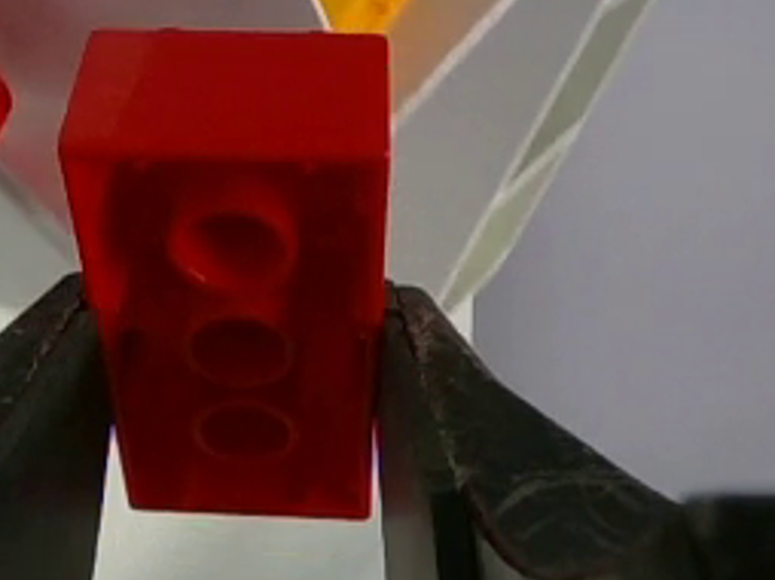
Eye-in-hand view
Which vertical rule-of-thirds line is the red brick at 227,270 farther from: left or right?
Right.
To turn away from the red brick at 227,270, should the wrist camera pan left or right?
Right.
